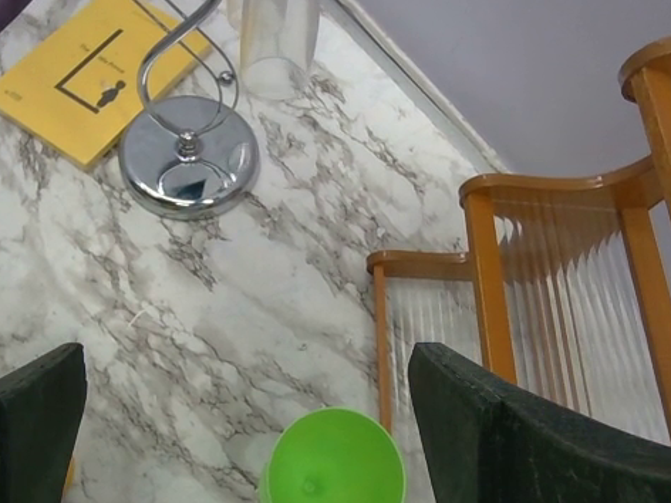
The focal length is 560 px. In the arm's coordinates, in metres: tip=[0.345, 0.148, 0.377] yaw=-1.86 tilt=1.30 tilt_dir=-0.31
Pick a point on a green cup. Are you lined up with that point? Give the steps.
Green cup: at (333, 483)
Spot straight below the gripper: (223, 478)
Offset right in the picture ≈ 0.069 m
Offset up in the picture ≈ -0.015 m
Picture right, in the arm's axes = (cos(yaw), sin(yaw)) = (cos(-1.86), sin(-1.86)) = (-0.285, -0.958)
Picture up, in the arm's axes = (-sin(yaw), cos(yaw)) = (0.958, -0.285)
Move = offset right × picture right + offset up × picture up = 0.069 × (-0.285, -0.958) + (-0.015) × (0.958, -0.285) = (-0.034, -0.062) m
New position = tip + move = (0.345, 0.148) + (-0.034, -0.062) = (0.311, 0.086) m
Distance to move = √((-0.034)² + (-0.062)²) = 0.071 m
Lined up (within 0.02 m)? 0.071 ≥ 0.02, so no
